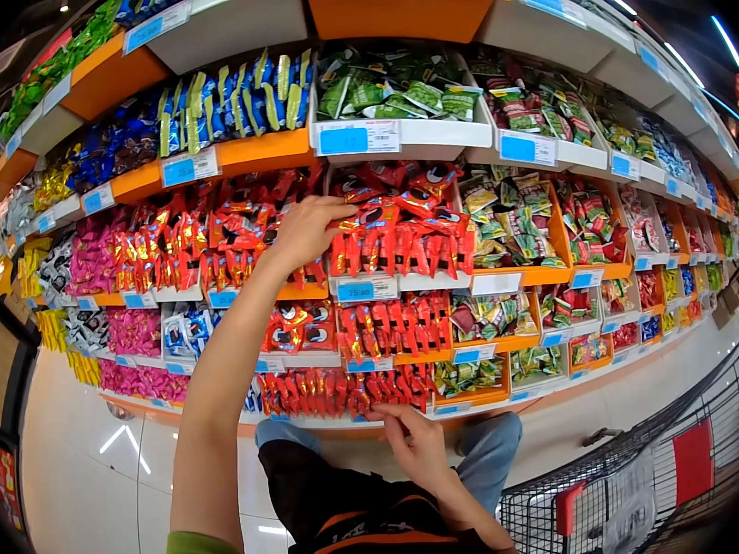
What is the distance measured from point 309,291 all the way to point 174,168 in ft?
0.874

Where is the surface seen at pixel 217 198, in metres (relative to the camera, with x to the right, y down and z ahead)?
(-0.273, -0.141, 0.447)

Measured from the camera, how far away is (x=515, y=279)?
425 millimetres

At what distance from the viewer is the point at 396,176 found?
0.463 meters

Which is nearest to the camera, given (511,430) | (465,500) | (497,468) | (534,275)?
(465,500)

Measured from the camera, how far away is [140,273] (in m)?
0.378

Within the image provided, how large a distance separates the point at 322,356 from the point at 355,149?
1.244 feet

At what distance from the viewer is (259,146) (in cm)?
29.0

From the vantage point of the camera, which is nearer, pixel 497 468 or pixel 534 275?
pixel 534 275

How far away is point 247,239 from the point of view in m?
0.402

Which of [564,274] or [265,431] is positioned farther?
[265,431]

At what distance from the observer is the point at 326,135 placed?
286 millimetres

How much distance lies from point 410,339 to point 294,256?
11.39 inches

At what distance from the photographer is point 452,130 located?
29.1 cm

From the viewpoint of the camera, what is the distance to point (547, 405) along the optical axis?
3.013ft

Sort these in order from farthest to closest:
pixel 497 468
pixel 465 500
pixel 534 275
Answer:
pixel 497 468
pixel 534 275
pixel 465 500

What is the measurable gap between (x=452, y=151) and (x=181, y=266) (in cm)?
45.7

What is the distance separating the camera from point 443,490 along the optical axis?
0.863ft

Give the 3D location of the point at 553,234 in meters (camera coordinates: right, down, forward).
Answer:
(0.360, -0.083, 0.467)

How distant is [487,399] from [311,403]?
0.467 m

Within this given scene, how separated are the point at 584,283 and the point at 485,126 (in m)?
0.373

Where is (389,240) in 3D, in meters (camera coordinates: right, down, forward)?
(0.028, -0.051, 0.390)

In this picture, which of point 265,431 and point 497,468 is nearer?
point 497,468
